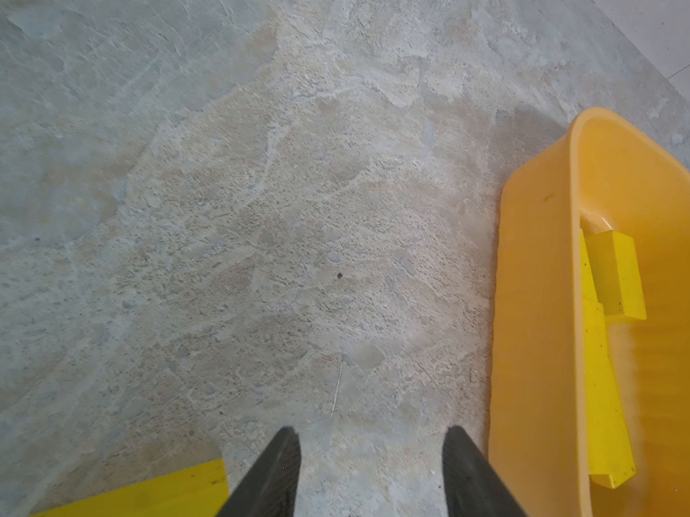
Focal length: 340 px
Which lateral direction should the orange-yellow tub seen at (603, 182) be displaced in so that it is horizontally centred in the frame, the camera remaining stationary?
Left
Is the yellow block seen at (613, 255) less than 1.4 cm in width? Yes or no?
No
